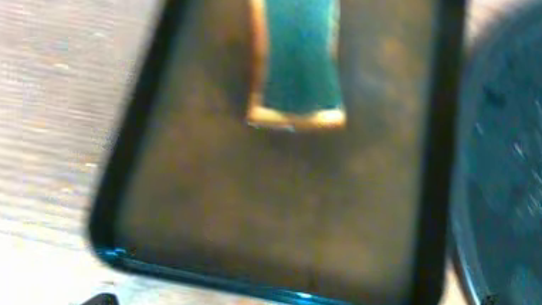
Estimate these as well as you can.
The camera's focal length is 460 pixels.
point-to-point distance the rectangular dark brown tray seen at <266, 213>–the surface at <524, 304>: 17 centimetres.
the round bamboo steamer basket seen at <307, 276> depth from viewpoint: Not in frame.
lens-to-green-and-yellow sponge distance: 27 centimetres.
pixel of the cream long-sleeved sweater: Not in this picture.
range the surface at <90, 77> to the surface at <322, 219>: 17 centimetres.
